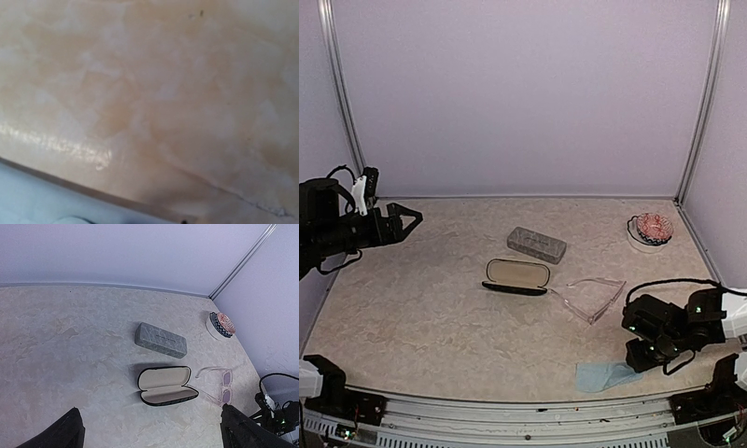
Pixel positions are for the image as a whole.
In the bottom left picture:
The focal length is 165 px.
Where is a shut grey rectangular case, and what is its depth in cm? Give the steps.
Pixel: (161, 340)
Edges: (135, 331), (187, 350)
Span in pixels = √((187 - 135)² + (350 - 331)²) = 55 px
Actual span ≈ 16.8 cm
Distance = focal length × actual span / span in pixels = 165 × 16.8 / 55 = 50.4 cm
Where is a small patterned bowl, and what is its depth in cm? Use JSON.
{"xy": [222, 323], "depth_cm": 65.4}
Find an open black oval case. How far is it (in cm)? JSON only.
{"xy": [164, 385], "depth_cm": 41.8}
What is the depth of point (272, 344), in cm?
67.9
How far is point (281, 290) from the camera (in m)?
0.61
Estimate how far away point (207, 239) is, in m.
0.57
